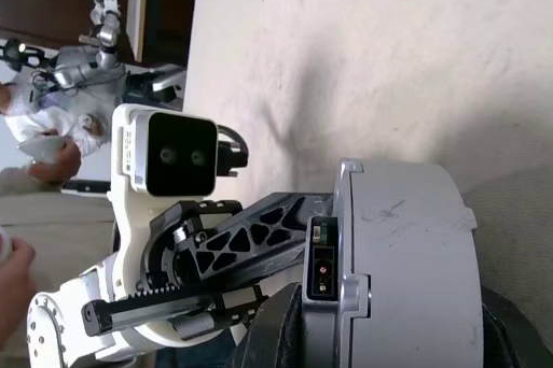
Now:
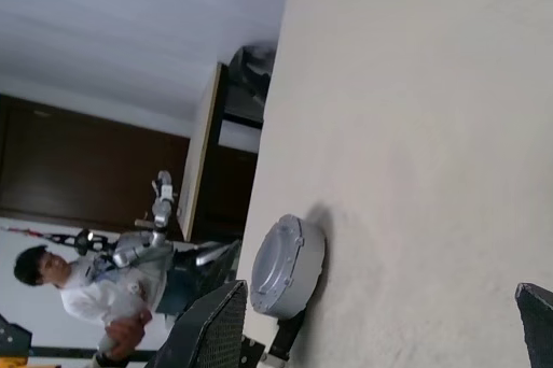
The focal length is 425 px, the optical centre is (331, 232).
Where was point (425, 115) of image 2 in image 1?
out of view
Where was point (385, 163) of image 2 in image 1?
out of view
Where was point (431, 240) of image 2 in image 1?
out of view
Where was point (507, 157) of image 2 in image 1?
out of view
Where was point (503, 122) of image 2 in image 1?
out of view
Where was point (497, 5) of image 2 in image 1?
out of view
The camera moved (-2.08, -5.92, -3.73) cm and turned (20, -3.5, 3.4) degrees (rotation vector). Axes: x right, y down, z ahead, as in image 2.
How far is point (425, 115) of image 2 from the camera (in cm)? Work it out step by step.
In image 1: out of view, so can't triangulate
Estimated depth ~ 23.6 cm
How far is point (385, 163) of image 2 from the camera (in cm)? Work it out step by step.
In image 1: out of view, so can't triangulate
Estimated depth ~ 26.9 cm
